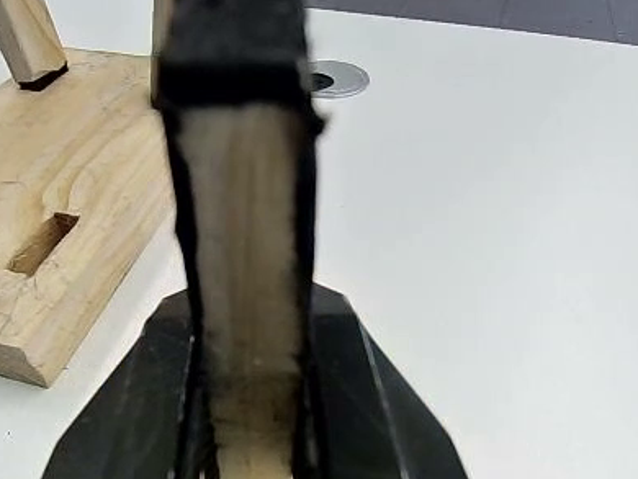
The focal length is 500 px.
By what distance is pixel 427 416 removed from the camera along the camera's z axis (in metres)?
0.062

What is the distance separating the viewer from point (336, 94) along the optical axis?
1.020ft

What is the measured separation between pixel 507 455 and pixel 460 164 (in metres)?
0.149

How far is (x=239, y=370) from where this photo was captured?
6.2 centimetres

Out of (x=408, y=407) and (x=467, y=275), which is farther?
(x=467, y=275)

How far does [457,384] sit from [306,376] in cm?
12.4

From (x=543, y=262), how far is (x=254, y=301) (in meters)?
0.189

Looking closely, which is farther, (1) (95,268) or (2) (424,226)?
(2) (424,226)

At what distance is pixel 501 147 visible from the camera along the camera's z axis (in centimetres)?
27.5

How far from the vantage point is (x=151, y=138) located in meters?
0.238

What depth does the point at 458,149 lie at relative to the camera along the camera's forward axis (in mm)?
273

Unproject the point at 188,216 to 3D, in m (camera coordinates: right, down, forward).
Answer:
(-0.014, -0.003, 0.053)

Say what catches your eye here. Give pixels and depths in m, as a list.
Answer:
- short wooden bar (241, 200): 0.053 m

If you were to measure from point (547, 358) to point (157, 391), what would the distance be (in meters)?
0.162

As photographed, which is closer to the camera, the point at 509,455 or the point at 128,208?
the point at 509,455

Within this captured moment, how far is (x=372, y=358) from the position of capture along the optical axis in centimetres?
6.8

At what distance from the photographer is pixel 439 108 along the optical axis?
30.2 centimetres

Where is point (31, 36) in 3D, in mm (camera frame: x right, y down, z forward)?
(-162, -115, 271)
